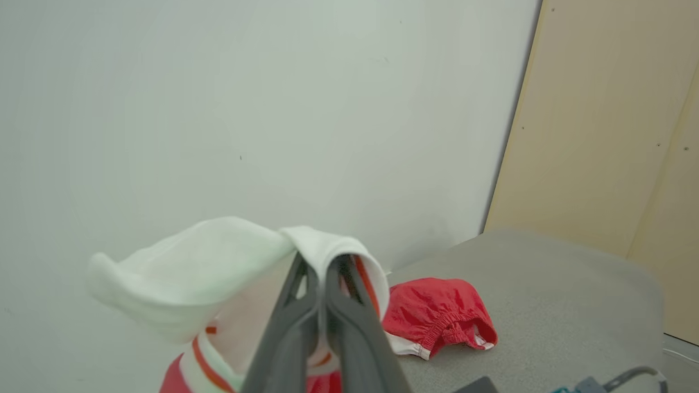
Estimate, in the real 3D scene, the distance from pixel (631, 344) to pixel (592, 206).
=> 37.0 in
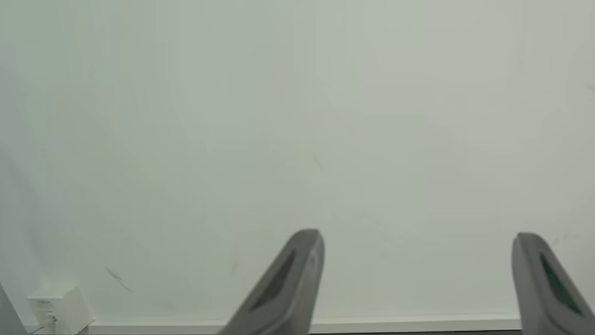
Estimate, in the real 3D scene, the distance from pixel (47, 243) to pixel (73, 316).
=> 6.0 in
